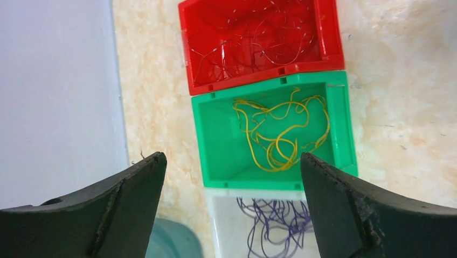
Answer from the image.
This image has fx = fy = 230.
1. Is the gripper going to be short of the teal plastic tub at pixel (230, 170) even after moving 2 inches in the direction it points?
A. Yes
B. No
A
